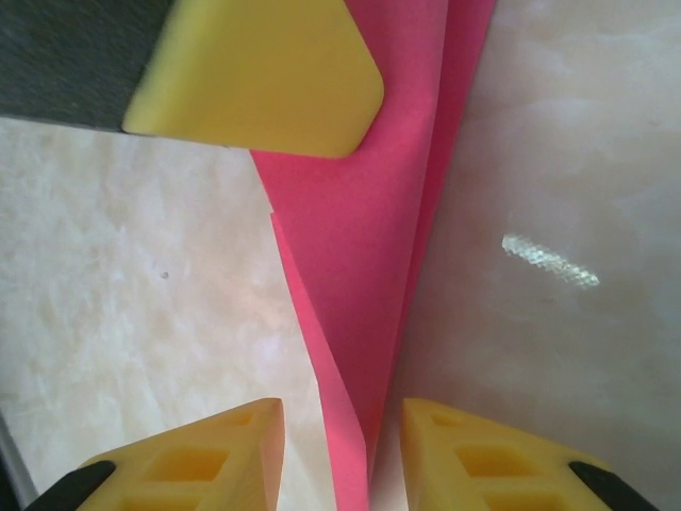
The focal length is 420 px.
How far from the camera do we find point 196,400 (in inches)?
6.61

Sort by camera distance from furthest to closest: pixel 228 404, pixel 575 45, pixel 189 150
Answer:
pixel 189 150, pixel 228 404, pixel 575 45

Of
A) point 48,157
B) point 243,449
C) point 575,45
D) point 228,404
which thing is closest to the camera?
point 243,449

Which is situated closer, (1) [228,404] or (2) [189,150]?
(1) [228,404]

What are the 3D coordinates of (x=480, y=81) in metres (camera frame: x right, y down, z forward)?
(0.035, -0.045, 0.105)

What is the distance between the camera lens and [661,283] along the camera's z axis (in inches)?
3.24

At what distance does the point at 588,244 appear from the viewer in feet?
0.29

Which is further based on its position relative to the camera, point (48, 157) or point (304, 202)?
point (48, 157)

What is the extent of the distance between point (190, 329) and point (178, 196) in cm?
5.8

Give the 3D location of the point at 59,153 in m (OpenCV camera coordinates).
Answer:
(-0.176, -0.066, 0.258)

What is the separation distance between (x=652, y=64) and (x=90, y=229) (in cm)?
24.8

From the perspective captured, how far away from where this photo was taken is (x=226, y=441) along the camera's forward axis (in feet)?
0.23

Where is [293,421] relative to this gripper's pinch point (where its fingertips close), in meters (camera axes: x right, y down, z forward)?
(-0.016, 0.018, 0.044)

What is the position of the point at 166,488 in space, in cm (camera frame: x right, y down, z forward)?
(-2.4, 3.2, 5.7)

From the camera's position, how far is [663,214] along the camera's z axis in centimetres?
8.3

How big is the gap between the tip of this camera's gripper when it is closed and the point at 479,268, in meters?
0.05

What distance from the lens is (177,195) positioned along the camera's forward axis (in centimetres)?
18.2

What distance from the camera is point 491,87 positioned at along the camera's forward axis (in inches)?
4.07

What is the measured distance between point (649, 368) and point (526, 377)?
2.4 centimetres

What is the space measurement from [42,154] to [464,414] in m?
0.31

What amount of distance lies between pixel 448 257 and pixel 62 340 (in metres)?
0.24

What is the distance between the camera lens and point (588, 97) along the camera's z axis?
91 mm

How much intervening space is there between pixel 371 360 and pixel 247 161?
0.10m

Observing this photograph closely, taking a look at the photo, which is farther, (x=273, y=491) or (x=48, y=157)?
(x=48, y=157)

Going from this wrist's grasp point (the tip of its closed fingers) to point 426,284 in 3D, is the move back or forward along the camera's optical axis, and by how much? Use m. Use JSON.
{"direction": "forward", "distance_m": 0.018}

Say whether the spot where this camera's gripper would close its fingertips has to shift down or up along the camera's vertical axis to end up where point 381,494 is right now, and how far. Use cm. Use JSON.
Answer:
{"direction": "down", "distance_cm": 3.0}

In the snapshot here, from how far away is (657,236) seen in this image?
8.3 centimetres
